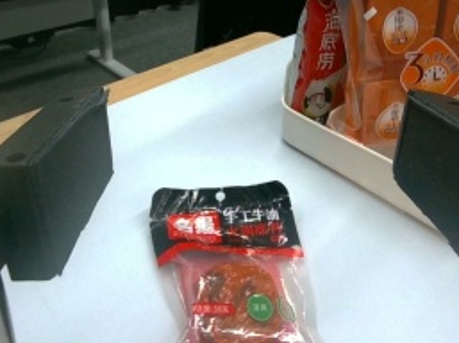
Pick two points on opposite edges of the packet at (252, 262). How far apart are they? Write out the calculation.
True span ≈ 10.0 cm
Edge pixels: (174, 274), (302, 256)
Apparent span = √((302 − 174)² + (274 − 256)²) = 129 px
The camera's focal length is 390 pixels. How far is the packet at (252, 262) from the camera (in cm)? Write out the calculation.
Distance = focal length × true span / apparent span = 390 × 10.0 / 129 = 30.2 cm
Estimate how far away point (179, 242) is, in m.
0.29
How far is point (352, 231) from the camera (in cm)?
33.3
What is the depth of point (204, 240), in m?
0.30
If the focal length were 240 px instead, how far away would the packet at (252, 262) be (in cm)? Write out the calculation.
Distance = focal length × true span / apparent span = 240 × 10.0 / 129 = 18.6 cm
